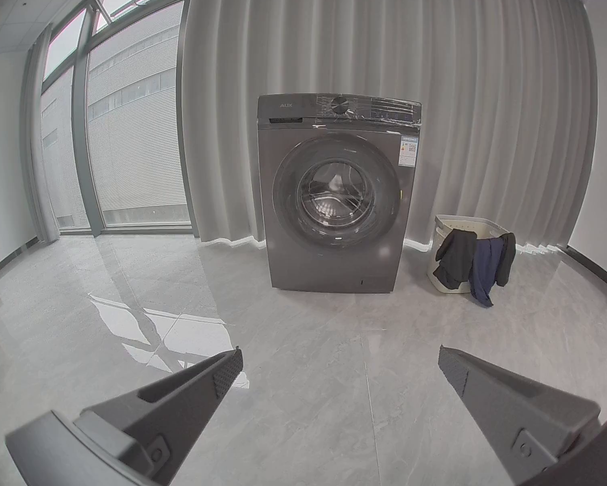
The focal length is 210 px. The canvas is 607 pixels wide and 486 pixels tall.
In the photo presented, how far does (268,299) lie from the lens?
3.210 feet

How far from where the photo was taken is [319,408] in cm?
51.3

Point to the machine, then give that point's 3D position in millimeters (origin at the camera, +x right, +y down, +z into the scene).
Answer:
(337, 196), at (132, -183, 802)

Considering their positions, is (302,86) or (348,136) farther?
(302,86)

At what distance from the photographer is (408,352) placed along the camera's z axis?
650 mm

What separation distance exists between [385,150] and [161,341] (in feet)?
3.770

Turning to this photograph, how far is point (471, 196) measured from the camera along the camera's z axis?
3.918ft

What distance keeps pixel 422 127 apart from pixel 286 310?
1333mm

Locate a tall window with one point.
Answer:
[126,115]

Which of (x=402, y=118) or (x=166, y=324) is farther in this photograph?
(x=166, y=324)

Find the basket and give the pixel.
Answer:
(464, 227)

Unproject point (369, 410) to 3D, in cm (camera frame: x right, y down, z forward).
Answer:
(17.6, 49.2, 48.8)

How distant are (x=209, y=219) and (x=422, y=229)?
153.6 cm

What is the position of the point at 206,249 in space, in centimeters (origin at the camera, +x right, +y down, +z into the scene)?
(-70.6, 4.6, 147.5)

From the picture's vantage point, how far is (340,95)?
620 mm

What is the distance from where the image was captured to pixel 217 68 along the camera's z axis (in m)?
1.020

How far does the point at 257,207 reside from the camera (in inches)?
54.19

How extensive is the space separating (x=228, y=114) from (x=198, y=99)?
240mm

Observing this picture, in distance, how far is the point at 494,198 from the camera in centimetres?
115.5
